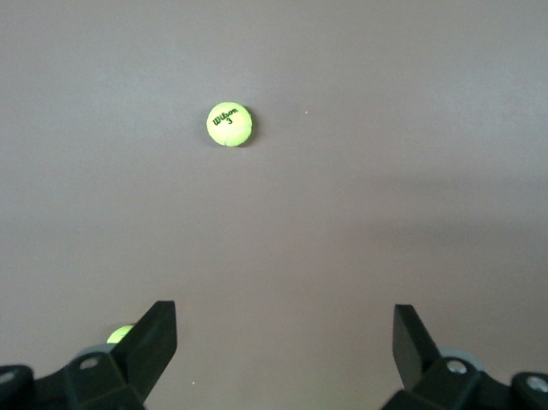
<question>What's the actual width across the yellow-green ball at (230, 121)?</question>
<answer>0.068m</answer>
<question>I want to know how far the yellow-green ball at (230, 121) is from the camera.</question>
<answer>0.558m</answer>
